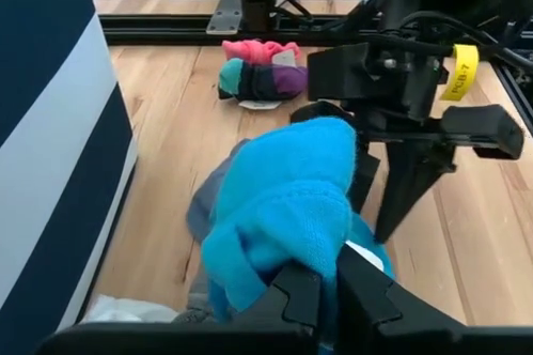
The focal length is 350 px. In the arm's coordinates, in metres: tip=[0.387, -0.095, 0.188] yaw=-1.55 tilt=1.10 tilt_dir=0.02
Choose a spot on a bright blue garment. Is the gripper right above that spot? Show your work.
Bright blue garment: at (284, 218)
Going straight down, the gripper lands at: (325, 256)
Offset right in the picture ≈ -0.012 m
Offset up in the picture ≈ -0.003 m
Picture right, in the arm's axes = (cos(yaw), sin(yaw)) = (cos(-1.55), sin(-1.55)) = (0.021, -1.000)
Picture up, in the arm's axes = (-sin(yaw), cos(yaw)) = (1.000, 0.021)
Move = offset right * picture right + offset up * picture up = -0.012 * (0.021, -1.000) + (-0.003) * (1.000, 0.021) = (-0.003, 0.012) m
Target = tip + move = (0.387, -0.095) + (-0.003, 0.012) = (0.384, -0.083) m
Length of the move = sqrt((-0.003)^2 + 0.012^2) = 0.012 m
Lined up (within 0.02 m)? 0.012 < 0.02, so yes
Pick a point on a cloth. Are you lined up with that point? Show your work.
Cloth: at (251, 81)
Going straight down, the gripper lands at: (325, 256)
Offset right in the picture ≈ -0.066 m
Offset up in the picture ≈ 0.361 m
Picture right, in the arm's axes = (cos(yaw), sin(yaw)) = (cos(-1.55), sin(-1.55)) = (0.021, -1.000)
Picture up, in the arm's axes = (-sin(yaw), cos(yaw)) = (1.000, 0.021)
Move = offset right * picture right + offset up * picture up = -0.066 * (0.021, -1.000) + 0.361 * (1.000, 0.021) = (0.360, 0.074) m
Target = tip + move = (0.387, -0.095) + (0.360, 0.074) = (0.747, -0.021) m
Length of the move = sqrt(0.360^2 + 0.074^2) = 0.368 m
Lined up (within 0.02 m)? 0.368 >= 0.02, so no
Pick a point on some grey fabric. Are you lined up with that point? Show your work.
Grey fabric: at (201, 206)
Going straight down, the gripper lands at: (325, 256)
Offset right in the picture ≈ -0.104 m
Offset up in the picture ≈ 0.173 m
Picture right, in the arm's axes = (cos(yaw), sin(yaw)) = (cos(-1.55), sin(-1.55)) = (0.021, -1.000)
Picture up, in the arm's axes = (-sin(yaw), cos(yaw)) = (1.000, 0.021)
Move = offset right * picture right + offset up * picture up = -0.104 * (0.021, -1.000) + 0.173 * (1.000, 0.021) = (0.171, 0.108) m
Target = tip + move = (0.387, -0.095) + (0.171, 0.108) = (0.558, 0.013) m
Length of the move = sqrt(0.171^2 + 0.108^2) = 0.202 m
Lined up (within 0.02 m)? 0.202 >= 0.02, so no
